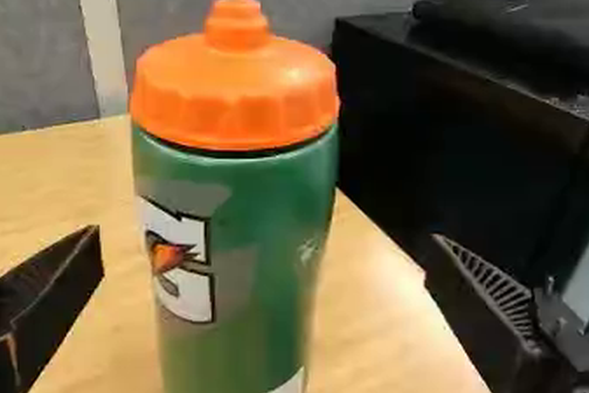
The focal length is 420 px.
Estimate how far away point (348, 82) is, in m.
0.660
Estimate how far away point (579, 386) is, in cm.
10.6
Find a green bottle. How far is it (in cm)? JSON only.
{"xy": [235, 102], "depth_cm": 11.0}
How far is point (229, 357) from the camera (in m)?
0.155
